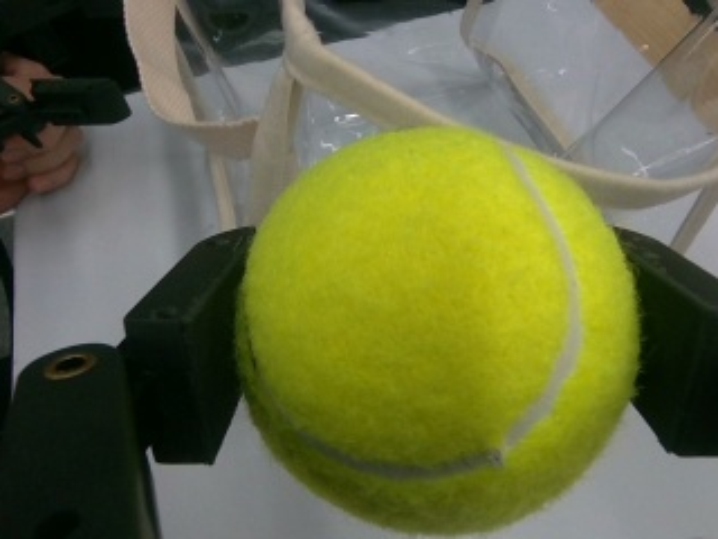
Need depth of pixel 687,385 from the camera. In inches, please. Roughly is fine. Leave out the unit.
3
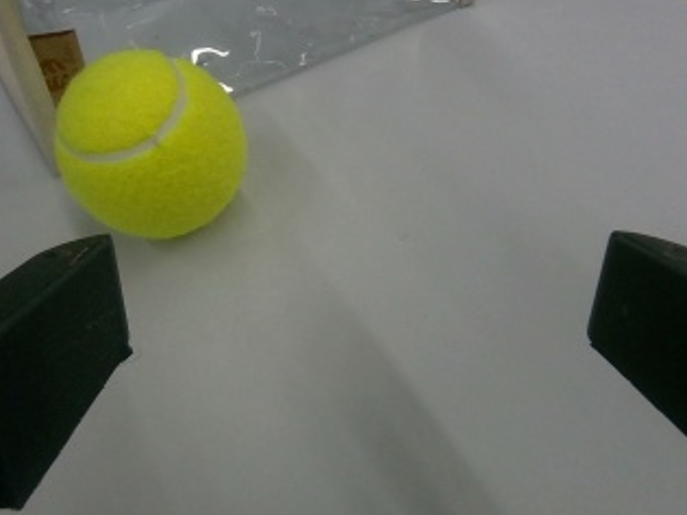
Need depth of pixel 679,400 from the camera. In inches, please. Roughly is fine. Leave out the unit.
3
